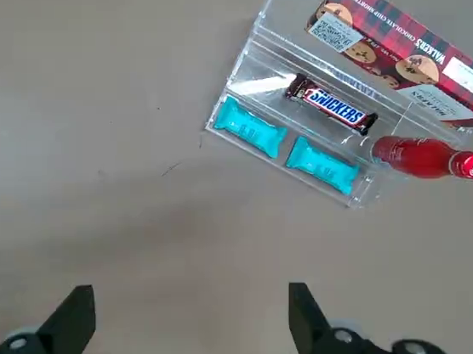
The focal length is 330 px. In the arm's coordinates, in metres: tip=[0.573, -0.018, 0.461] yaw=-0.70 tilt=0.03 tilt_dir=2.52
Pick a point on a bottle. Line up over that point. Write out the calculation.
Bottle: pixel (420, 158)
Spot straight below the gripper: (216, 171)
Offset right in the picture ~ 0.254 m
Offset up in the picture ~ 0.037 m
Picture right, in the arm's axes = (cos(yaw), sin(yaw)) = (cos(-0.70), sin(-0.70)) = (0.765, -0.644)
Picture up, in the arm's axes = (-sin(yaw), cos(yaw)) = (0.644, 0.765)
Move = offset right * picture right + offset up * picture up = 0.254 * (0.765, -0.644) + 0.037 * (0.644, 0.765) = (0.218, -0.135) m
New position = tip + move = (0.573, -0.018) + (0.218, -0.135) = (0.791, -0.153) m
Length of the move = sqrt(0.218**2 + (-0.135)**2) = 0.256 m
Lined up before the move (within 0.02 m)? 0.256 >= 0.02, so no
